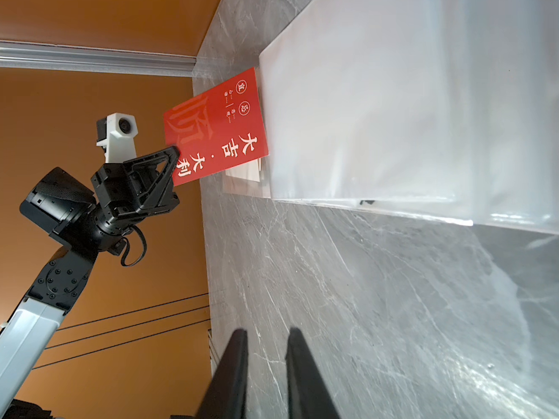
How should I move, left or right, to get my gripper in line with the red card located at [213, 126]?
left
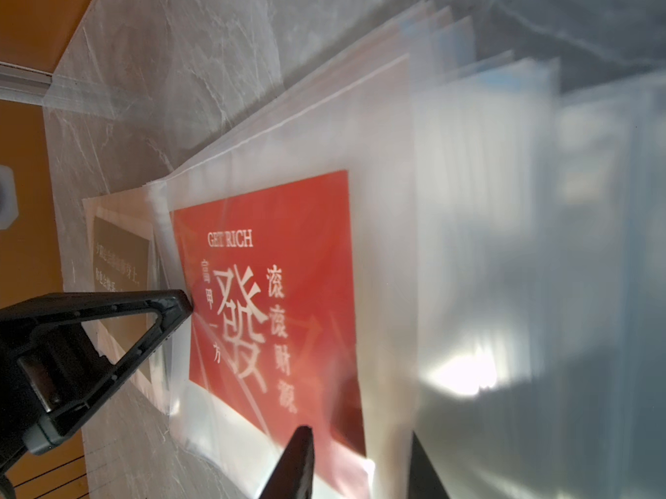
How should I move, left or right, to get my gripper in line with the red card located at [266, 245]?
left
